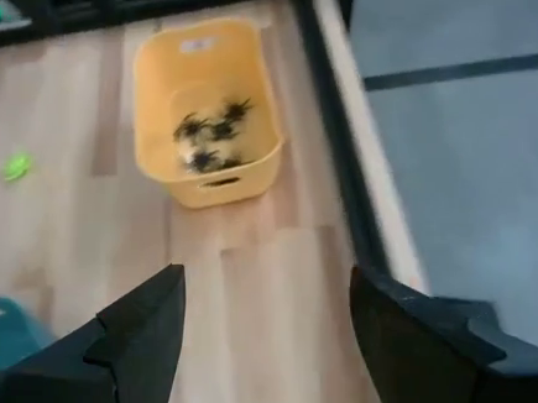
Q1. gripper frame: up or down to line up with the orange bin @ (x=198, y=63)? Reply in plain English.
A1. To aim directly at the orange bin @ (x=198, y=63), the end effector must shift, in its own frame, up.

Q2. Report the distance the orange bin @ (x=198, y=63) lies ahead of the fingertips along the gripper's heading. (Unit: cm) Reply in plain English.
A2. Projected onto the approach axis, the distance from the fingertips to the orange bin @ (x=198, y=63) comes to 29.3 cm.

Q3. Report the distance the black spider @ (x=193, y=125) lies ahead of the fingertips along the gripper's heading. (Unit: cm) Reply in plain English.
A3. Projected onto the approach axis, the distance from the fingertips to the black spider @ (x=193, y=125) comes to 26.9 cm.

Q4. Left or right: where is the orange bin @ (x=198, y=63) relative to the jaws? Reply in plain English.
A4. The lateral correction needed for the orange bin @ (x=198, y=63) is to the left.

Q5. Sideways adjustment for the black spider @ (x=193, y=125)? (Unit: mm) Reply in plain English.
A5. To line the gripper up with the black spider @ (x=193, y=125), it needs to move 51 mm left.

